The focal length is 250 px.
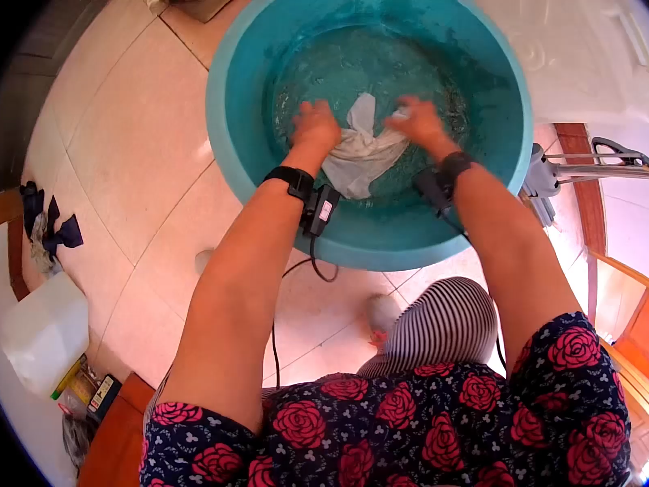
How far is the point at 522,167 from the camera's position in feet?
1.043

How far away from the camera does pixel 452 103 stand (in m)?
0.427

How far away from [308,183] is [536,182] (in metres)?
0.540

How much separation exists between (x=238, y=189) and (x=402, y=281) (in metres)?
0.435

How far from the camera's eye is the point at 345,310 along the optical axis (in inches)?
23.23

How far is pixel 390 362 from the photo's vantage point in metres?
0.334

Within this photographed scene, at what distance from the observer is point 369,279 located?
571 millimetres

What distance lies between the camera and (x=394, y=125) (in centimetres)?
42.3

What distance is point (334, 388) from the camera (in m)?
0.206

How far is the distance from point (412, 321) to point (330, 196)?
19.8cm

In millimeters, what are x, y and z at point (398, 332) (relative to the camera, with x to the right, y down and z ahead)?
(101, 123, 320)

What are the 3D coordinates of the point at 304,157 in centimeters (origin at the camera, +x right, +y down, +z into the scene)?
(-2.6, -10.5, 29.1)

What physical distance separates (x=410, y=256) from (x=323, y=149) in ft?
0.652

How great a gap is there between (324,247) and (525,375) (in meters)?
0.282

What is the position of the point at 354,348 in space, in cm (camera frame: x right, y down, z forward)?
(7.6, 27.9, 61.9)

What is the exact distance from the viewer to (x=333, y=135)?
323mm

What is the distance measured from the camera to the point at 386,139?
456 millimetres
